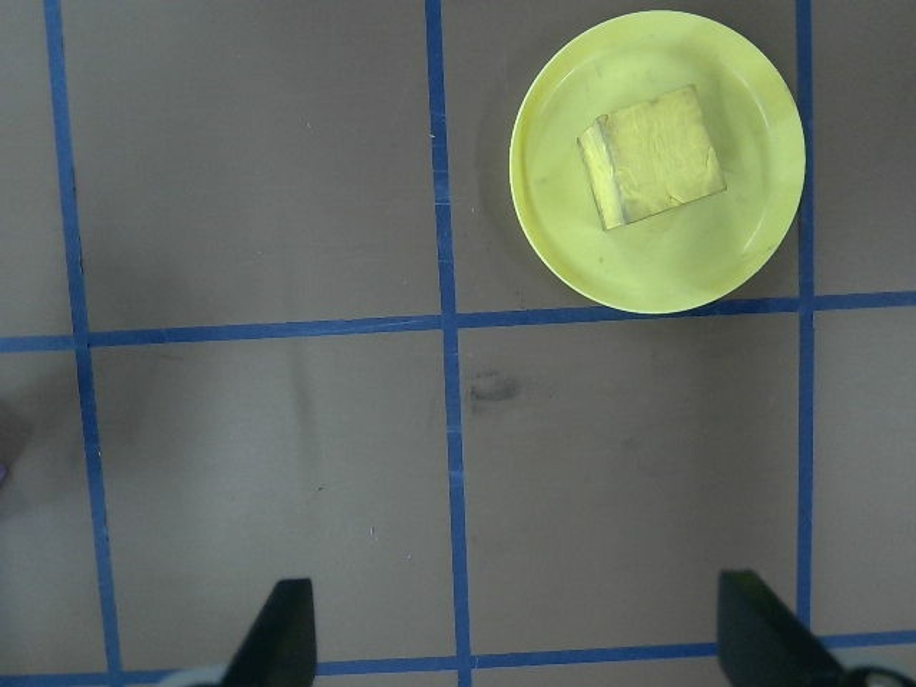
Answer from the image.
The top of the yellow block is 2.4 inches above the table.
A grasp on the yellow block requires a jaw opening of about 2.9 inches.
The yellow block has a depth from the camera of 14.6 inches.
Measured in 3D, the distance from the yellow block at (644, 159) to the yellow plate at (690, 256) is 3.6 inches.
